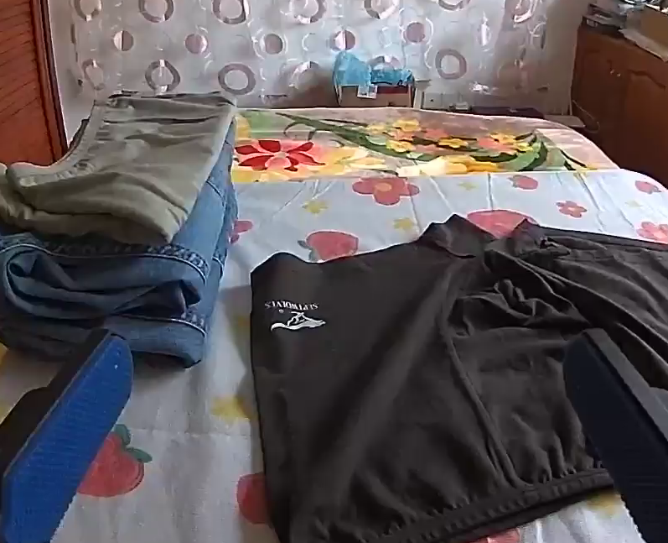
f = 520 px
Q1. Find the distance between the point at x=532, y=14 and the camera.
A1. 185.8 centimetres

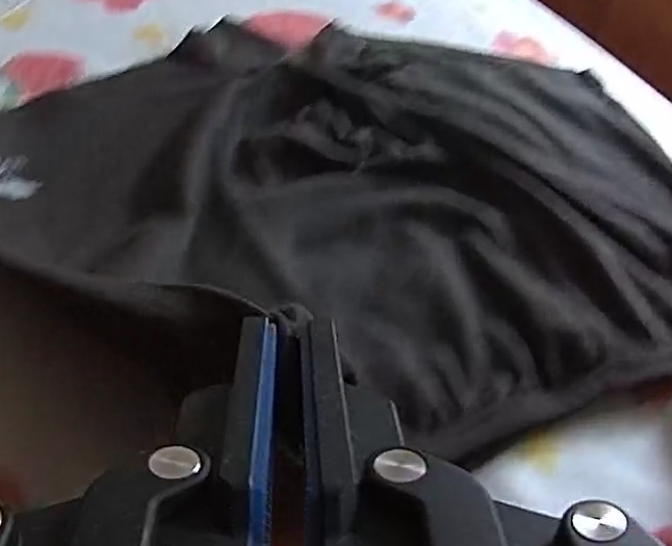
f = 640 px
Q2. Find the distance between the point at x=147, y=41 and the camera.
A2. 34.3 centimetres

